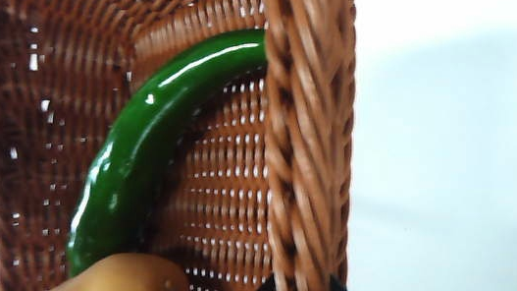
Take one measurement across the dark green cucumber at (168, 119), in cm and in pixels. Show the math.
True size ≈ 12.0 cm
Endpoints: (68, 263), (231, 31)
Size in pixels = sqrt((231 - 68)^2 + (263 - 31)^2) = 284 px
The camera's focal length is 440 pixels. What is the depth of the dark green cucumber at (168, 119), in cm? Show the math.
Distance = focal length * true size / size in pixels = 440 * 12.0 / 284 = 18.6 cm
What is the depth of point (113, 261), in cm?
17.7
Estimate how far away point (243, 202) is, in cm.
18.8
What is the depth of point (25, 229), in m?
0.211
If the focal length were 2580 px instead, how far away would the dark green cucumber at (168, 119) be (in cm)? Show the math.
Distance = focal length * true size / size in pixels = 2580 * 12.0 / 284 = 109.0 cm
